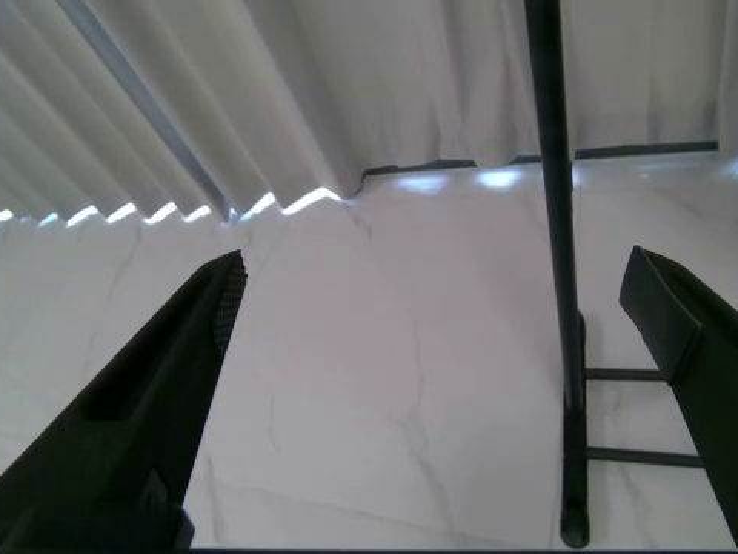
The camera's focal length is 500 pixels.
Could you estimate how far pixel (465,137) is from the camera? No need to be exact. Pixel (465,137) sits about 1.25 m away.
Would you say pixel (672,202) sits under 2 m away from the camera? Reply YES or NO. YES
